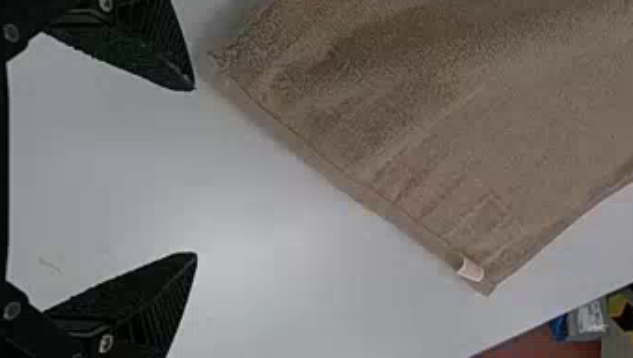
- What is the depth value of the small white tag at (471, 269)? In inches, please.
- 13.7 inches
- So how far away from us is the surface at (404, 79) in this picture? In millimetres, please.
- 244 millimetres
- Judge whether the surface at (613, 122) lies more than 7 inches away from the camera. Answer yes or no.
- yes
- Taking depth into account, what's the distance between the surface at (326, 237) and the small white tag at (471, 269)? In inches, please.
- 5.4 inches
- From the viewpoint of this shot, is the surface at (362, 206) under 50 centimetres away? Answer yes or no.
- yes
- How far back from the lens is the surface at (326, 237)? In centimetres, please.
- 31.3 centimetres
